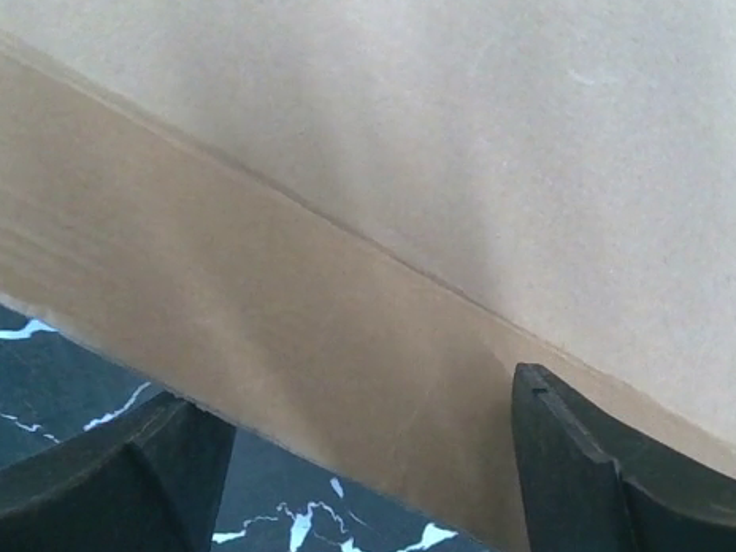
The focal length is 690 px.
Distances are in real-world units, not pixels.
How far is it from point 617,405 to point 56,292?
13.0cm

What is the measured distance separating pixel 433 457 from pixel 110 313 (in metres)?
0.07

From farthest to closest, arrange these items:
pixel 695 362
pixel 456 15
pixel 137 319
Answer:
pixel 695 362, pixel 456 15, pixel 137 319

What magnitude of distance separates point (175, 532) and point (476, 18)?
0.12 metres

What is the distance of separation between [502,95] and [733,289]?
78mm

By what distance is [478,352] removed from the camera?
15.6cm

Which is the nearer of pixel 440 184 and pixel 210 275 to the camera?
pixel 210 275

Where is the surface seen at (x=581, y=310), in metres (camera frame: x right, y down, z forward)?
(0.053, 0.009, 0.168)

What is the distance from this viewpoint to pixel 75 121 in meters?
0.14

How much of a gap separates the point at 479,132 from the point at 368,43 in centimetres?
3.1

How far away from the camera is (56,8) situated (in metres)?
0.14

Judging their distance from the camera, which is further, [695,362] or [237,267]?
[695,362]

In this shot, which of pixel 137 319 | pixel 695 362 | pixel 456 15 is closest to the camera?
pixel 137 319

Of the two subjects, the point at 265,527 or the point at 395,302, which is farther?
the point at 265,527

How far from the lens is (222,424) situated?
133mm

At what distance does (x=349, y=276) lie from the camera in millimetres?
150

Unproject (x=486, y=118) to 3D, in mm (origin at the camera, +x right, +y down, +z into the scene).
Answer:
(27, -35, 154)

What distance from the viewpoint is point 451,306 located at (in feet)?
0.53

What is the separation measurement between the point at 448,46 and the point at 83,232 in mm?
83

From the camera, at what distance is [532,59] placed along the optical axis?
0.15 metres

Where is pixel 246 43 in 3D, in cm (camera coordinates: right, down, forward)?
(-2.5, -4.9, 14.7)

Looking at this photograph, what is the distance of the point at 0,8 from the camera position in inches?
5.62

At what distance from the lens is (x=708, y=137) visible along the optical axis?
0.16m
